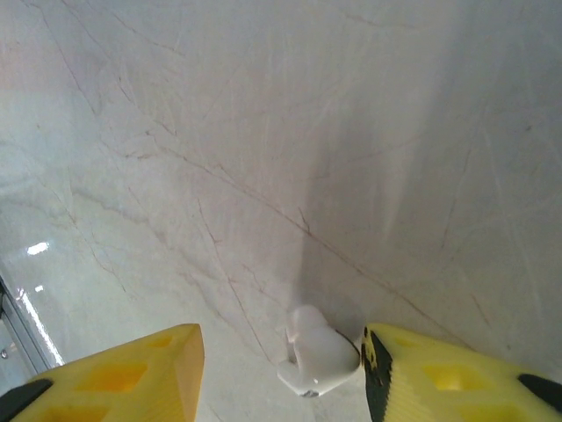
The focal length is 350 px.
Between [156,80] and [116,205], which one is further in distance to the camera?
[116,205]

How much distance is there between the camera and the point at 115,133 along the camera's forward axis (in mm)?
144

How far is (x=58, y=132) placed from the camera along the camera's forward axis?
0.571 ft

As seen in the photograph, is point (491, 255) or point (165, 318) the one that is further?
point (165, 318)

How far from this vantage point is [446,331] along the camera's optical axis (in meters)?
0.081

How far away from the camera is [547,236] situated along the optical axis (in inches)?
2.57

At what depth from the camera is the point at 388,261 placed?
0.085 m

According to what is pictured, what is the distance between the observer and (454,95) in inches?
2.73

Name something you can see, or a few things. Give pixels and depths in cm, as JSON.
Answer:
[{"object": "loose earbud", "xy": [318, 353], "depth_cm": 9.9}]

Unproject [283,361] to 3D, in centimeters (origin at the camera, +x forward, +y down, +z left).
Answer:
(11.4, 5.0, -0.2)

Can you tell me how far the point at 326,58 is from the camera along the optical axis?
3.28 inches

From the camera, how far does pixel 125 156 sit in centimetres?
14.3

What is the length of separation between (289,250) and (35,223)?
0.198 metres

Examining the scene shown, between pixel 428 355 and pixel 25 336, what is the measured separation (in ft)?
1.097

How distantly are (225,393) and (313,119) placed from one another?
0.113 meters

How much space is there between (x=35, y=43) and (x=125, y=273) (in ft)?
0.399

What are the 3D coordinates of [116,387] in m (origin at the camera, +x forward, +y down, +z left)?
(0.072, 0.037, 0.034)

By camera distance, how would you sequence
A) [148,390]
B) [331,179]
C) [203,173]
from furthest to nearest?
[203,173], [331,179], [148,390]
